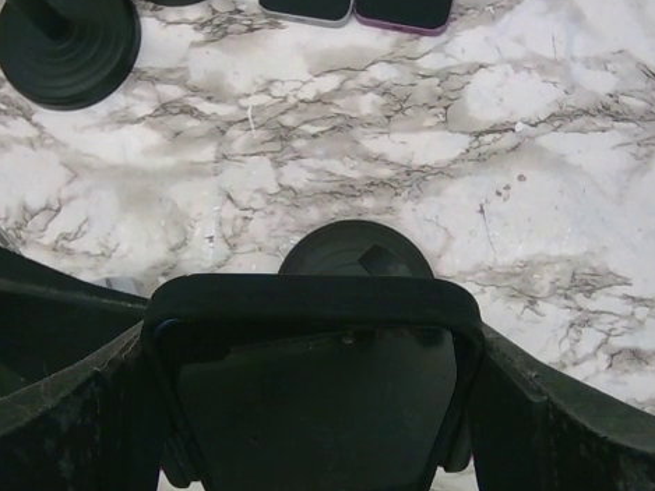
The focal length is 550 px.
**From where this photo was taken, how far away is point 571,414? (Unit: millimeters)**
79 mm

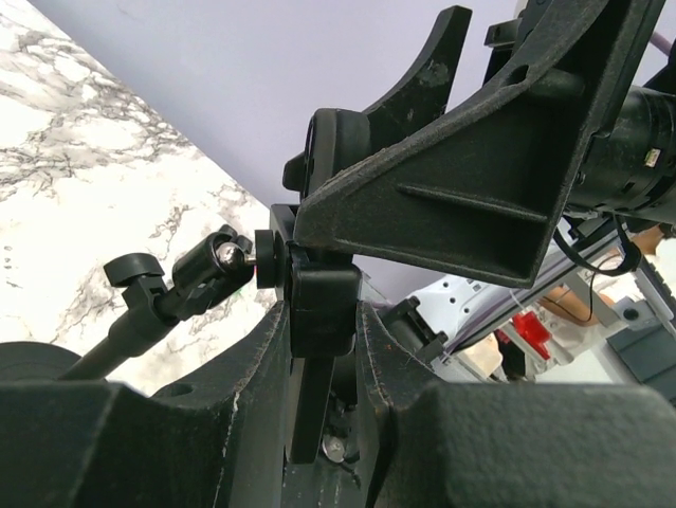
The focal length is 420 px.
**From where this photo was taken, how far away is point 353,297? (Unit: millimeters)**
145 mm

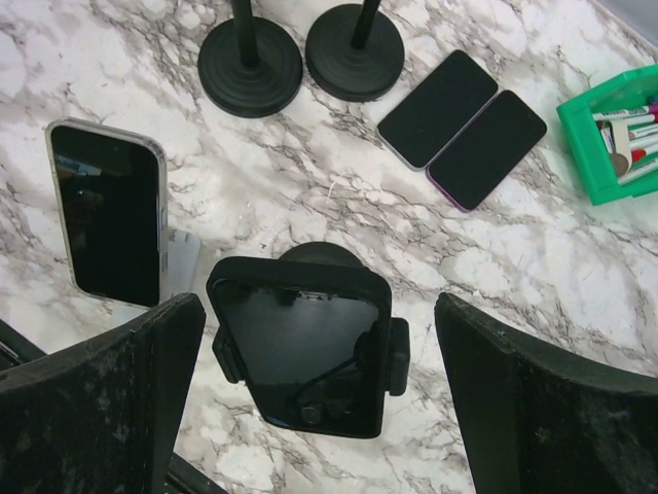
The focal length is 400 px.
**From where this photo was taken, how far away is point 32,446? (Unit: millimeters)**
66 mm

